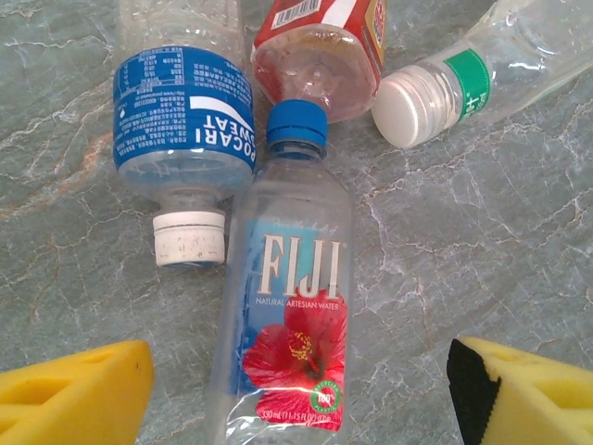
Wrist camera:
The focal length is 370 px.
Query: Horizontally, is the gripper on the left of the Pocari Sweat bottle at (185, 120)?
A. No B. Yes
Result: A
Query: Which is closer to the gripper's fingertips, the Fiji bottle at (291, 314) or the red-labelled bottle at (319, 51)?
A. the Fiji bottle B. the red-labelled bottle
Result: A
